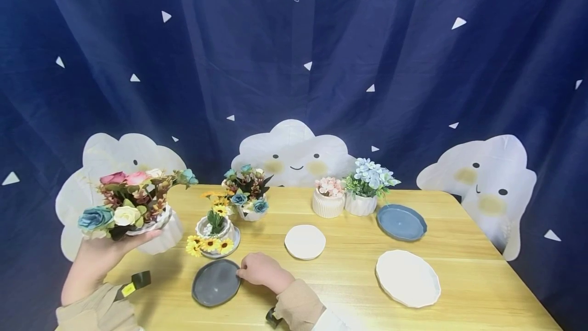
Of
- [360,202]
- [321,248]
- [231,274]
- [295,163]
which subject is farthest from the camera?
[295,163]

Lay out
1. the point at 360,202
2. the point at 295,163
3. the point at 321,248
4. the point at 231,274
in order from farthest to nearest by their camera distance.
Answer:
the point at 295,163 → the point at 360,202 → the point at 321,248 → the point at 231,274

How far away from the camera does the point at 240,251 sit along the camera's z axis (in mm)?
557

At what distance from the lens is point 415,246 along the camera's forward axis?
0.572 m

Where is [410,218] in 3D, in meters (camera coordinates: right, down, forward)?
(0.344, 0.176, 0.646)

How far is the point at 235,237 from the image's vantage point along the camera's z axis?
0.590 meters

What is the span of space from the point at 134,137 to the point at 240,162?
1.014 feet

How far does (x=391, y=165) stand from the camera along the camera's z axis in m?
0.697

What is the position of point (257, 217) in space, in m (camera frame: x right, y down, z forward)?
(-0.117, 0.175, 0.649)

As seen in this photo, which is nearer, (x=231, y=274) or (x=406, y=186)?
(x=231, y=274)

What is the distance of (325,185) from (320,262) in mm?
221

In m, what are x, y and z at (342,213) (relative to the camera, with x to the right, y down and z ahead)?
(0.143, 0.167, 0.670)

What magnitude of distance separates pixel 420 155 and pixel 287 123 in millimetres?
429

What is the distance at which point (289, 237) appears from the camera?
0.578 meters

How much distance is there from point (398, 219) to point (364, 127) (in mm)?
321

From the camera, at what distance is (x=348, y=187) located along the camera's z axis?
24.07 inches

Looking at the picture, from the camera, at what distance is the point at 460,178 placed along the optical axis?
70.1cm

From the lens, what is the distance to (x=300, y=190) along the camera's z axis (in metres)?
0.759

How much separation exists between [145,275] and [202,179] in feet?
1.515

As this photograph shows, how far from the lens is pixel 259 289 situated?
477 millimetres

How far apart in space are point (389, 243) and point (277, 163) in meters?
0.421

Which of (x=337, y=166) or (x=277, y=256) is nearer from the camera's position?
(x=277, y=256)
